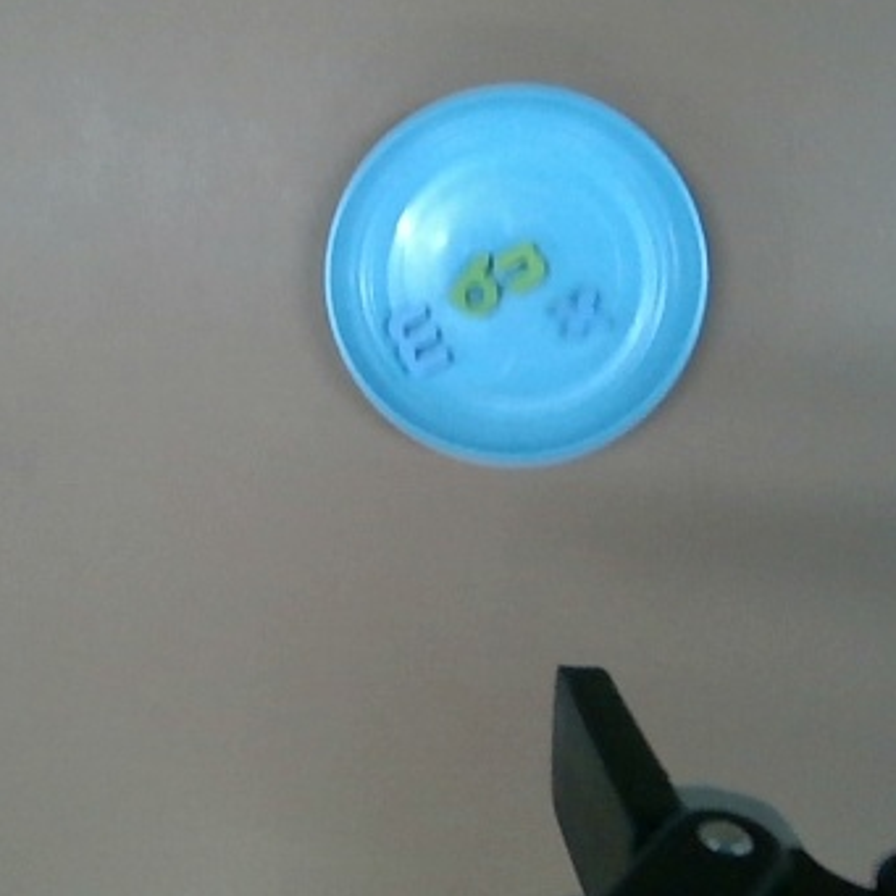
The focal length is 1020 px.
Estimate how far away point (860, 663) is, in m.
0.55
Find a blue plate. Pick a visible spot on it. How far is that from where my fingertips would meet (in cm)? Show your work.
Where the fingertips would meet: at (254, 724), depth ≈ 16.4 cm
Blue plate: at (516, 248), depth ≈ 55.6 cm
Forward = object depth − fingertip depth = 55.6 − 16.4 = 39.2 cm
Right of the fingertips ≈ 11.8 cm
Down from the fingertips ≈ -11.2 cm
Distance = √(forward² + right² + down²) = √(39.2² + 11.8² + (-11.2)²) = 42.4 cm
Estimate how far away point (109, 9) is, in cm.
59.3
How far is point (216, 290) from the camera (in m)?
0.60
